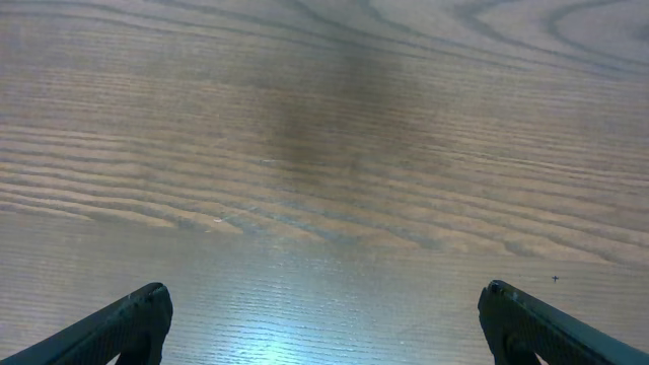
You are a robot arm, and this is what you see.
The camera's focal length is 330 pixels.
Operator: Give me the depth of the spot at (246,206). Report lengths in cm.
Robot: 30.2 centimeters
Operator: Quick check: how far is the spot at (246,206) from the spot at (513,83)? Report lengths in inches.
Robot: 11.6 inches
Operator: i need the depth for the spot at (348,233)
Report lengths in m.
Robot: 0.302 meters
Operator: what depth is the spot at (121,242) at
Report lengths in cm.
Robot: 29.2 centimeters
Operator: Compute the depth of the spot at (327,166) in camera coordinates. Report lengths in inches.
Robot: 12.3 inches
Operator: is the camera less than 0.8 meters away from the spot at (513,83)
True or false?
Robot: True
